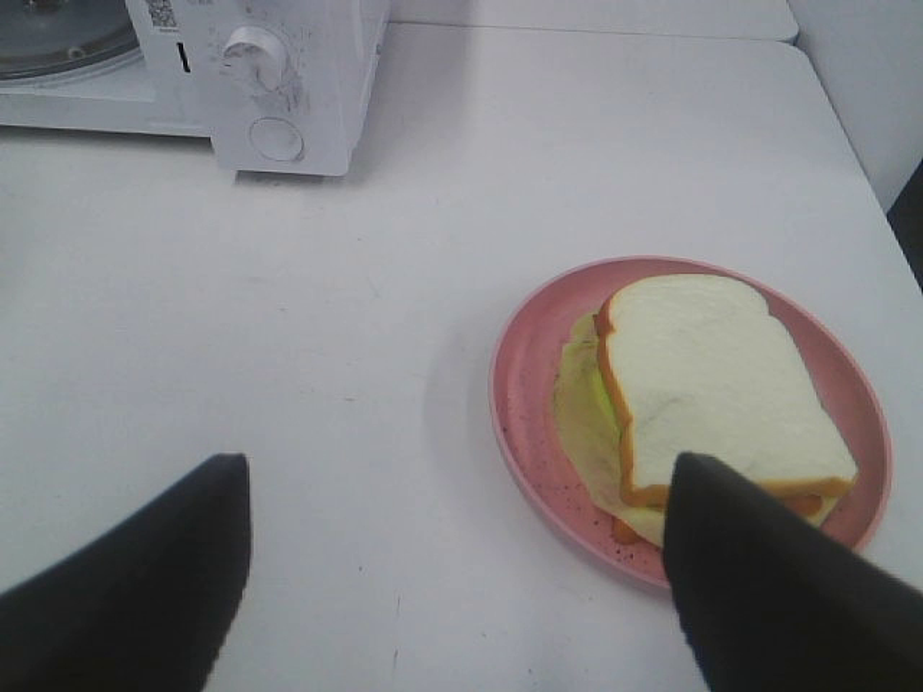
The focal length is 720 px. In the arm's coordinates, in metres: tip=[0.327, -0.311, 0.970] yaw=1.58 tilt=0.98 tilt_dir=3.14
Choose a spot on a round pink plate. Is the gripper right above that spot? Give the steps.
Round pink plate: at (522, 389)
Going straight down, the gripper lands: below the picture
Offset right in the picture ≈ 0.046 m
Offset up in the picture ≈ 0.160 m
Picture right, in the arm's axes = (cos(yaw), sin(yaw)) = (cos(1.58), sin(1.58)) = (-0.009, 1.000)
Picture up, in the arm's axes = (-sin(yaw), cos(yaw)) = (-1.000, -0.009)
Move = offset right * picture right + offset up * picture up = 0.046 * (-0.009, 1.000) + 0.160 * (-1.000, -0.009) = (-0.160, 0.045) m
New position = tip + move = (0.327, -0.311) + (-0.160, 0.045) = (0.167, -0.266) m
Length of the move = sqrt((-0.160)^2 + 0.045^2) = 0.166 m
Lined up (within 0.02 m)? 0.166 >= 0.02, so no
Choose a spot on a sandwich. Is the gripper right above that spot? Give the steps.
Sandwich: at (714, 389)
Going straight down, the gripper lands: below the picture
Offset right in the picture ≈ 0.135 m
Offset up in the picture ≈ 0.134 m
Picture right, in the arm's axes = (cos(yaw), sin(yaw)) = (cos(1.58), sin(1.58)) = (-0.009, 1.000)
Picture up, in the arm's axes = (-sin(yaw), cos(yaw)) = (-1.000, -0.009)
Move = offset right * picture right + offset up * picture up = 0.135 * (-0.009, 1.000) + 0.134 * (-1.000, -0.009) = (-0.135, 0.134) m
New position = tip + move = (0.327, -0.311) + (-0.135, 0.134) = (0.192, -0.177) m
Length of the move = sqrt((-0.135)^2 + 0.134^2) = 0.190 m
Lined up (within 0.02 m)? 0.190 >= 0.02, so no
